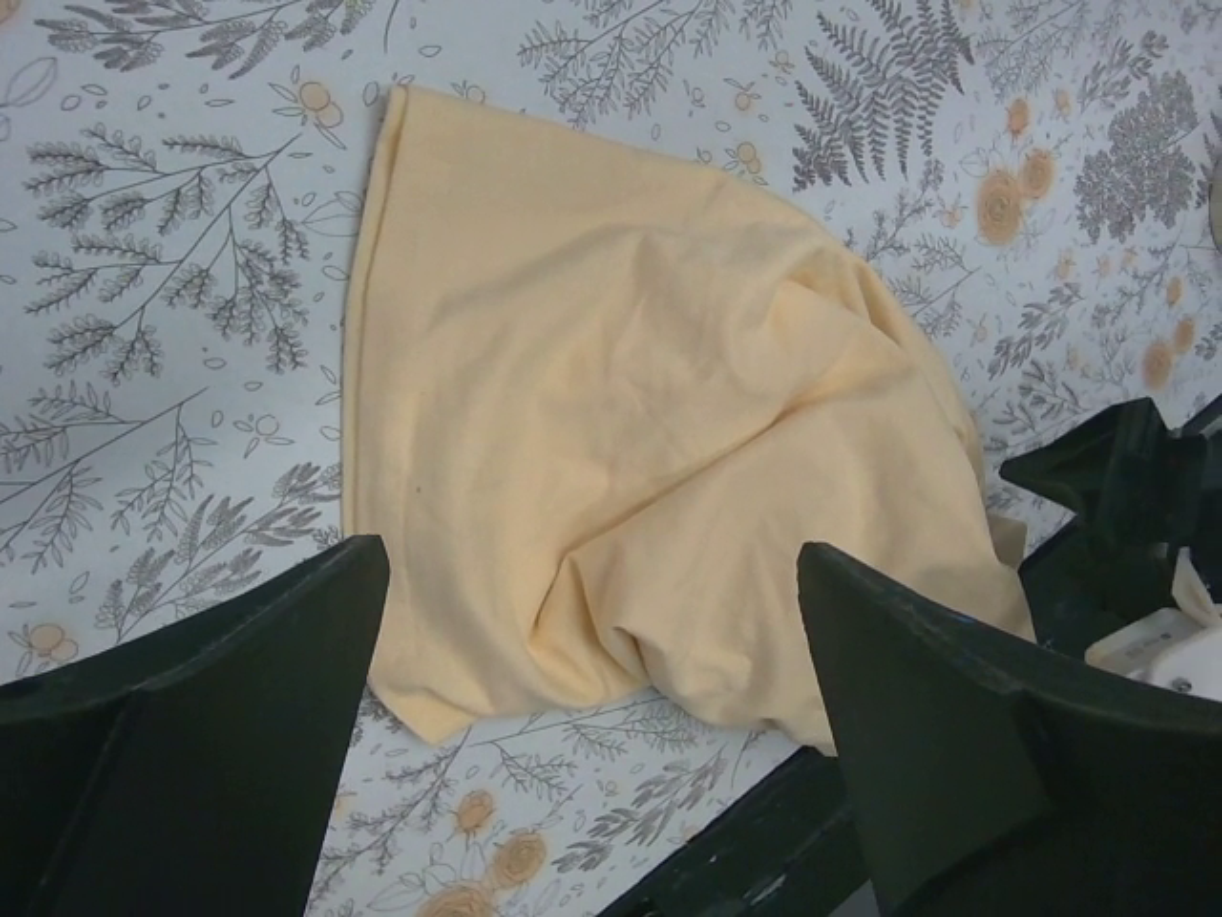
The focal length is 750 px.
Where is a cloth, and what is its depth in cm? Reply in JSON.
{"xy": [631, 383], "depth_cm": 33.0}
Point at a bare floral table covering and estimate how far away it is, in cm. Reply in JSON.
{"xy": [1012, 153], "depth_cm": 45.8}
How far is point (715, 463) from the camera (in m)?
0.344
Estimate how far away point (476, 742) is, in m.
0.348
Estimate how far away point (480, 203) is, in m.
0.314
